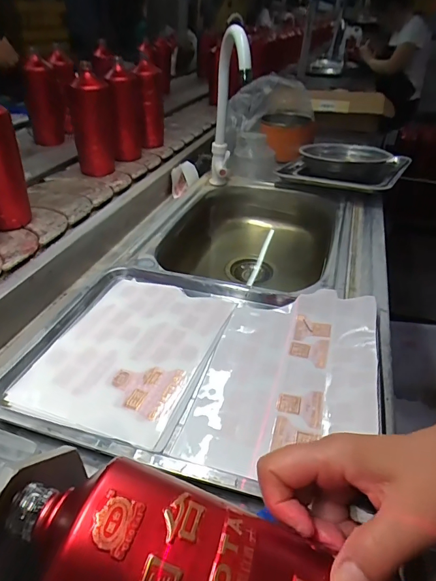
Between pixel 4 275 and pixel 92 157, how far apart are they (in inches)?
15.80

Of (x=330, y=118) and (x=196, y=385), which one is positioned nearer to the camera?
(x=196, y=385)

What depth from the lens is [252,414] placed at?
397 millimetres

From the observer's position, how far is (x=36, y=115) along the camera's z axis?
1.01 meters

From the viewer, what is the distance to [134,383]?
424mm

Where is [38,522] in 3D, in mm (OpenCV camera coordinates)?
(-93, 120, 206)

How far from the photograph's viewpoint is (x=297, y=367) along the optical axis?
45.0cm

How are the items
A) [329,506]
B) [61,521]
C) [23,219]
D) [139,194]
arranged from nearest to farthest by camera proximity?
[61,521]
[329,506]
[23,219]
[139,194]

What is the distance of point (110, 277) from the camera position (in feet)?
1.88

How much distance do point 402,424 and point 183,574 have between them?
4.322 ft

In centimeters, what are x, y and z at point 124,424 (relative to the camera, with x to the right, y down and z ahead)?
(-8.9, 12.8, 37.8)

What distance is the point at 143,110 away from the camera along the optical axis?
0.96 meters

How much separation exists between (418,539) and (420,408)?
128.2 centimetres

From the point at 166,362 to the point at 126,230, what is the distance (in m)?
0.42

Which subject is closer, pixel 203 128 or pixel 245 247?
pixel 245 247

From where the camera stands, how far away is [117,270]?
0.58m

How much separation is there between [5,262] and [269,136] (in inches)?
29.33

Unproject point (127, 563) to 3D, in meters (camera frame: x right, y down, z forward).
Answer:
(-0.040, 0.120, 0.174)

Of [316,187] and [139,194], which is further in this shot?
[316,187]

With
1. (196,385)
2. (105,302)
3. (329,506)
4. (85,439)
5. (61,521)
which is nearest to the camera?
(61,521)

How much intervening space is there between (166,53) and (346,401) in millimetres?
1417

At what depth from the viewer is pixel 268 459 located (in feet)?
0.76

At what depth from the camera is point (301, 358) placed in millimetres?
462
